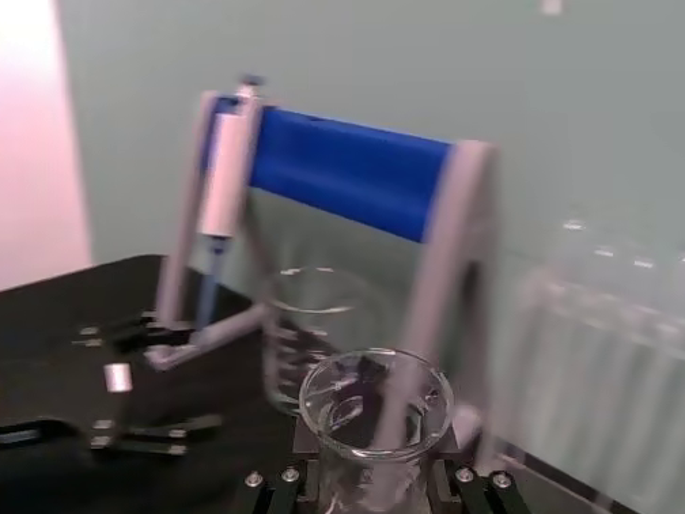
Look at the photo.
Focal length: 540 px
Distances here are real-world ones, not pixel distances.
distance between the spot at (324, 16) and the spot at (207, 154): 17.0 centimeters
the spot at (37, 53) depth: 84.8 centimeters
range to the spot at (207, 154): 47.4 centimeters
